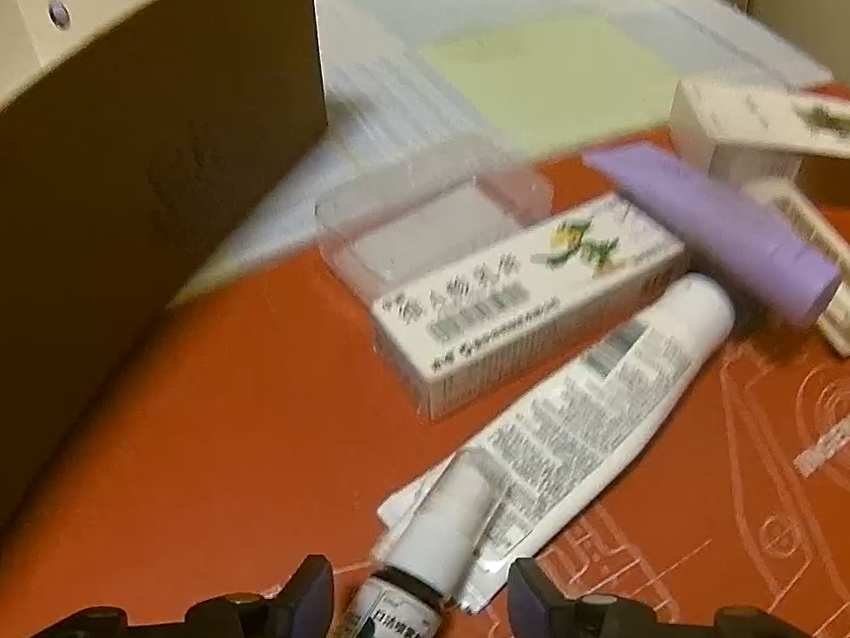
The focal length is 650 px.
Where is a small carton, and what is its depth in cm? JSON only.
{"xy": [474, 322], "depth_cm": 21.1}
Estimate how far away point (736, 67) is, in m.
0.354
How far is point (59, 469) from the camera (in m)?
0.213
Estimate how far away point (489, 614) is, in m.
0.184
